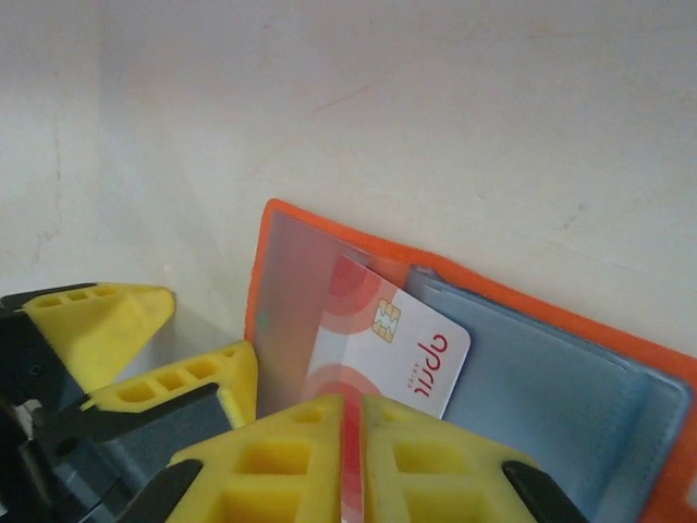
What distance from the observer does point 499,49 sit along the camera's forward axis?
113mm

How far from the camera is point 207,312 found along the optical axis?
20.8 centimetres

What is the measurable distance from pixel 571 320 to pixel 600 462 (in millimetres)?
33

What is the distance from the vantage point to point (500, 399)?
0.115 meters

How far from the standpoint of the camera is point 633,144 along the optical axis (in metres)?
0.096

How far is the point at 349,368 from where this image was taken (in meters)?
0.149

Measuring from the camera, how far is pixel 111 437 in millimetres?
118

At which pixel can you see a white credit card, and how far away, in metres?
[405, 338], 0.133 metres

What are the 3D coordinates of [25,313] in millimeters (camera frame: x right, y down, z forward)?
(-135, 22, 179)

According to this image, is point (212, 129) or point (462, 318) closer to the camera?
point (462, 318)

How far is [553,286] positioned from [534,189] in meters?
0.026

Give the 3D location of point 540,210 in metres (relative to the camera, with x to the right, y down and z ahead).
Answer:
(0.050, -0.013, 0.110)

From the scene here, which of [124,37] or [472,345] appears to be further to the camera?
[124,37]

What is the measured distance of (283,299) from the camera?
0.171 meters

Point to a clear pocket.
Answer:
(289,293)

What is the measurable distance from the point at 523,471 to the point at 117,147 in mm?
273

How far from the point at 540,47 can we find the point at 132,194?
0.224 m

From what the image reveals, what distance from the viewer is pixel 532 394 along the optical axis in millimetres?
110

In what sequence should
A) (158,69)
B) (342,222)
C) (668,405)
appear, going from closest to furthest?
1. (668,405)
2. (342,222)
3. (158,69)
